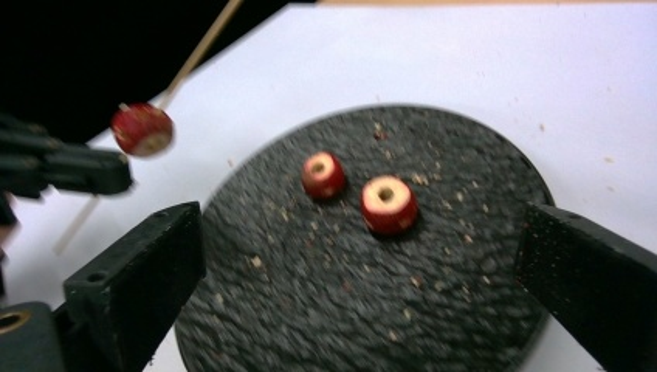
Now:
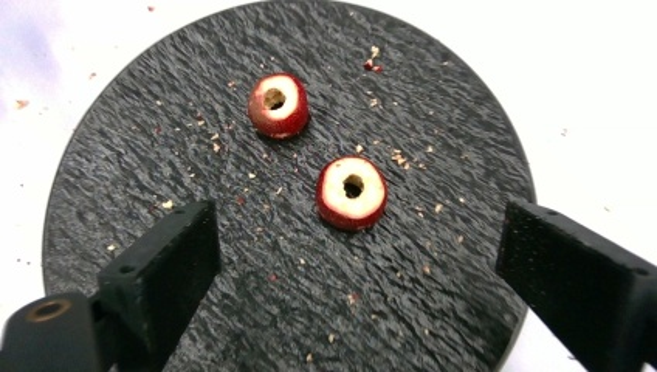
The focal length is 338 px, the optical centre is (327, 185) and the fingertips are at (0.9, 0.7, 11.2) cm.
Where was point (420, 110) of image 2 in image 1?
[423, 147]
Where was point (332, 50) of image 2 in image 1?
[351, 137]
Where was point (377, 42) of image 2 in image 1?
[377, 122]
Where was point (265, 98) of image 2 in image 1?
[312, 170]
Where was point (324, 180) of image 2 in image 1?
[364, 198]
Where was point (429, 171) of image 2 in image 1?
[445, 181]
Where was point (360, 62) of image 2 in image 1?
[371, 136]
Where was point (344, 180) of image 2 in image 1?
[377, 192]
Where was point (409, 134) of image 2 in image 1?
[420, 162]
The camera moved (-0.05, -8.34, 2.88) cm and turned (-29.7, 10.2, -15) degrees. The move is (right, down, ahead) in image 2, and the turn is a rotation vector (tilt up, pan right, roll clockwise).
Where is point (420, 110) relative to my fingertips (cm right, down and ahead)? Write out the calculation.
Same point in image 1: (423, 147)
Lens distortion: small
Without the rotation = (423, 147) rotated by (29.7, -10.2, 15) degrees = (405, -28)
Shift in y = -28 - 110 = -138 px
Pixels from centre = -28 - 185 = -213 px
Depth = (focal length * move down - pixels from centre * move ahead) / shift = (338 * (-8.34) - (-213) * 2.88) / (-138) = (-2818.92 - (-613.44)) / (-138) = -2205.48 / (-138) = 16.0 cm
Right of the camera = (x - centre x) * depth / focal length = (420 - 327) * 16.0 / 338 = 4.4 cm
Down from the camera = (y - centre y) * depth / focal length = (110 - 185) * 16.0 / 338 = -3.6 cm
Offset = (right, down, depth) - fingertips = (4.4, -3.6, 16.0) - (0.9, 0.7, 11.2) = (3.5, -4.3, 4.8) cm
Would the fingertips close on that exact spot? no
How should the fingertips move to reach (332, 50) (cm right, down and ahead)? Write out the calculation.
Same point in image 1: (351, 137)
Lens distortion: small
Without the rotation = (351, 137) rotated by (29.7, -10.2, 15) degrees = (330, -73)
Shift in y = -73 - 50 = -123 px
Pixels from centre = -73 - 185 = -258 px
Depth = (focal length * move down - pixels from centre * move ahead) / shift = (338 * (-8.34) - (-258) * 2.88) / (-123) = (-2818.92 - (-743.04)) / (-123) = -2075.88 / (-123) = 16.9 cm
Right of the camera = (x - centre x) * depth / focal length = (332 - 327) * 16.9 / 338 = 0.2 cm
Down from the camera = (y - centre y) * depth / focal length = (50 - 185) * 16.9 / 338 = -6.8 cm
Offset = (right, down, depth) - fingertips = (0.2, -6.8, 16.9) - (0.9, 0.7, 11.2) = (-0.7, -7.5, 5.7) cm
Would the fingertips close on that exact spot? no
